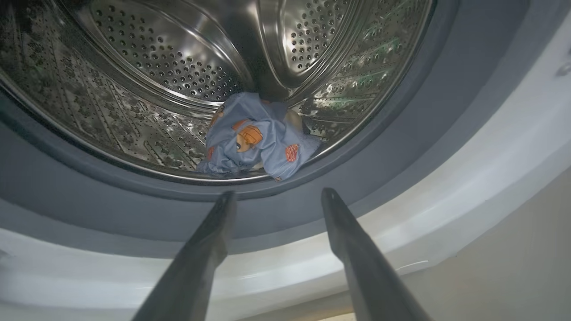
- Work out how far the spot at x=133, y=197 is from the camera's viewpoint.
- 193 millimetres
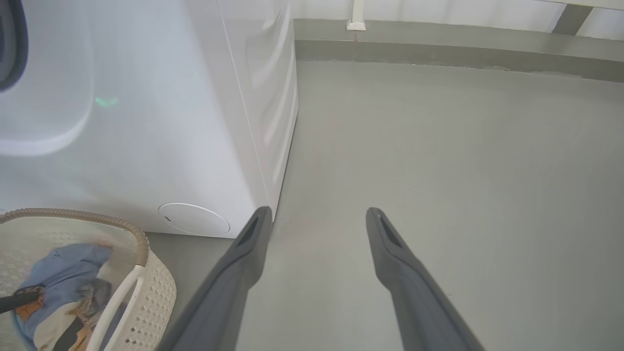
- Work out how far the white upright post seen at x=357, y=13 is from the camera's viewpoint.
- 905 millimetres
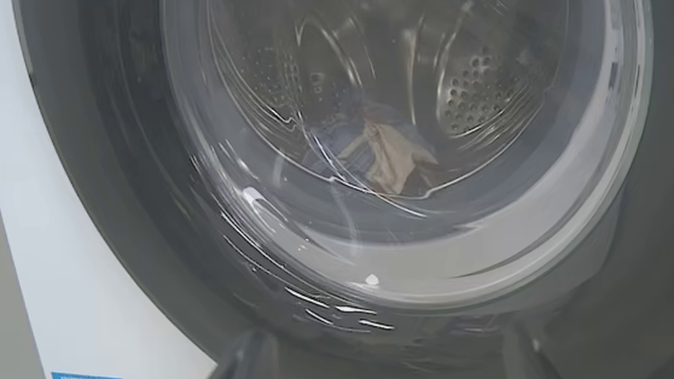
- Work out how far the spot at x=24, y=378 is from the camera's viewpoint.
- 752 millimetres
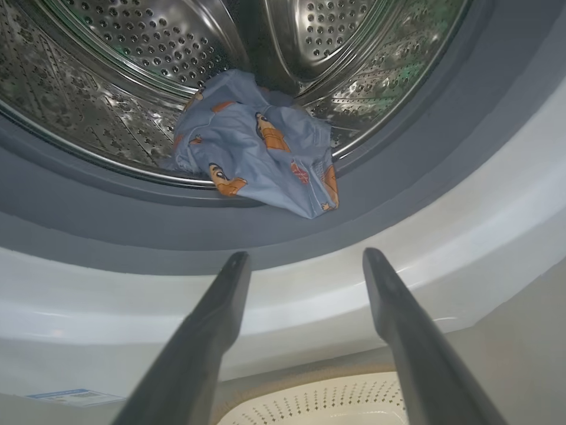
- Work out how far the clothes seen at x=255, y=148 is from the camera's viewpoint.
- 248 millimetres
